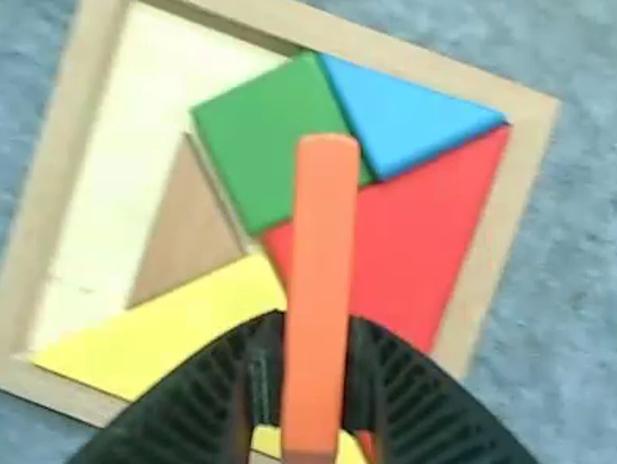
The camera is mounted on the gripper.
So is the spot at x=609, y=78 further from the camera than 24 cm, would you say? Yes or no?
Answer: no
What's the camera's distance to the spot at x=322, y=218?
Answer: ~11.2 cm
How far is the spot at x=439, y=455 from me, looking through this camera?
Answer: ~9.2 cm
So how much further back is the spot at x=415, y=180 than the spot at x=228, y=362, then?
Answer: ~6.2 cm
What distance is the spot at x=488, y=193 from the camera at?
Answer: ~17.3 cm
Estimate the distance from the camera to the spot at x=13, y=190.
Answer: ~19.6 cm
